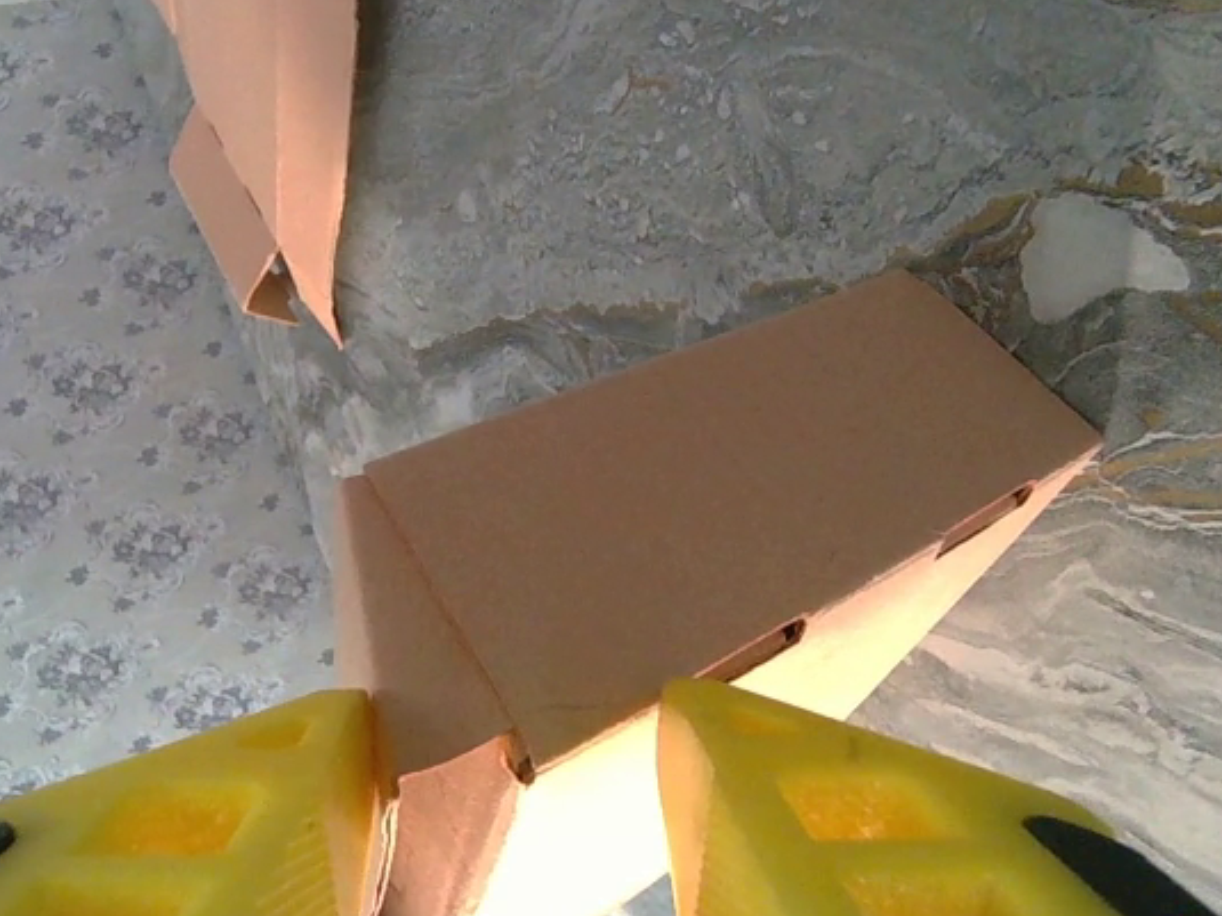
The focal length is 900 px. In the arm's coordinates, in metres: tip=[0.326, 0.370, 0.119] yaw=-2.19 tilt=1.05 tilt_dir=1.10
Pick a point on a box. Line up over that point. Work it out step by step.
Box: at (768, 503)
Going straight down, the gripper lands at: (520, 727)
Gap right in the image ≈ -0.006 m (measured parallel to the ground, though from here the point appears right of the landing spot)
Gap up in the image ≈ 0.010 m
Image right, in the arm's axes = (cos(yaw), sin(yaw)) = (cos(-2.19), sin(-2.19)) = (-0.580, -0.814)
Image up, in the arm's axes = (-sin(yaw), cos(yaw)) = (0.814, -0.580)
Move = gap right · image right + gap up · image up = -0.006 · (-0.580, -0.814) + 0.010 · (0.814, -0.580) = (0.012, -0.001) m
Goal = tip + move = (0.326, 0.370) + (0.012, -0.001) = (0.338, 0.369) m
Distance to move = √(0.012² + (-0.001)²) = 0.012 m
Already lined up (within 0.02 m)? 0.012 < 0.02, so yes
